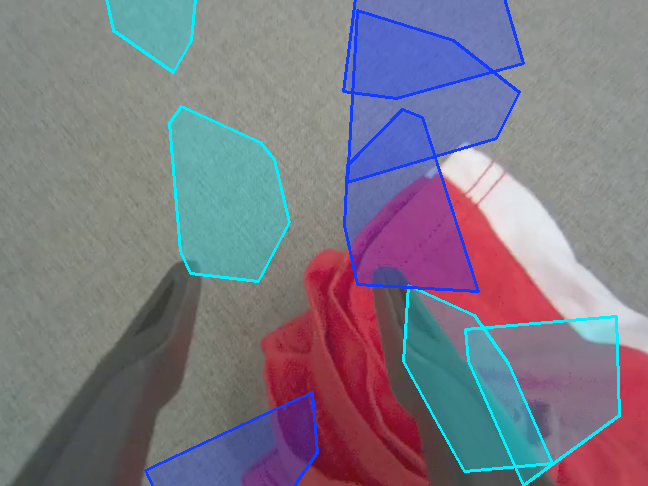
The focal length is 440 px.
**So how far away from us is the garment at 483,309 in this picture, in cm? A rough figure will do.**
approximately 15cm

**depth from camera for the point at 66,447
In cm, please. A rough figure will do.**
approximately 6cm

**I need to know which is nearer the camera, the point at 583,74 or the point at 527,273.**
the point at 527,273

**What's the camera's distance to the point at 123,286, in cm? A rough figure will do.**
approximately 17cm

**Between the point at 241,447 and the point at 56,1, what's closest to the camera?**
the point at 241,447

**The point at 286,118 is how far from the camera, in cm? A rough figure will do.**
approximately 20cm

